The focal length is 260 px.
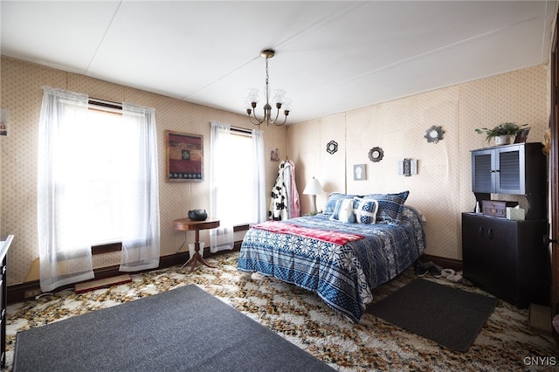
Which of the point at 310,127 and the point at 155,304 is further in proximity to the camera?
the point at 310,127

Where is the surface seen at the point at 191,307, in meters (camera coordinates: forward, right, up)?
(2.61, -0.89, -1.23)

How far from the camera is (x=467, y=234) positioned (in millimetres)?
3082

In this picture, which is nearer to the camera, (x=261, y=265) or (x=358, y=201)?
(x=261, y=265)

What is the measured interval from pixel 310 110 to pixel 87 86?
330cm

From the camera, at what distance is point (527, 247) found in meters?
2.51

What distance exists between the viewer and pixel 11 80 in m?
2.74

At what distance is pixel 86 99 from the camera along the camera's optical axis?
3.17 m

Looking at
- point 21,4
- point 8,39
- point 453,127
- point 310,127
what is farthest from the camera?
point 310,127

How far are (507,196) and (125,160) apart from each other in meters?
4.86

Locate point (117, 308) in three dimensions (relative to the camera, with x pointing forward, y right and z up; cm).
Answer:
(260, -163, -124)

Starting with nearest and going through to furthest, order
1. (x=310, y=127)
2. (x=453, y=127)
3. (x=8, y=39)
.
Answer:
(x=8, y=39), (x=453, y=127), (x=310, y=127)

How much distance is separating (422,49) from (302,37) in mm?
1236

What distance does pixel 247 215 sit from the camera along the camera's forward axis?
16.1 feet

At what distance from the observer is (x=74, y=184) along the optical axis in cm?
307

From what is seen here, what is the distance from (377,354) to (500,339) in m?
1.03

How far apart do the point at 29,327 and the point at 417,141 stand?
194 inches

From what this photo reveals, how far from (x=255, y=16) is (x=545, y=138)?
9.74 feet

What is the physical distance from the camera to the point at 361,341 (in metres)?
2.04

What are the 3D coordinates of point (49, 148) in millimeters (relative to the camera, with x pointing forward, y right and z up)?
(2896, -2584, 417)

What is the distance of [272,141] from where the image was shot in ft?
17.7

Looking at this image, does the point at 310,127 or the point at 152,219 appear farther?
the point at 310,127

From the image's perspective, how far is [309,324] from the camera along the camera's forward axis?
2.28m
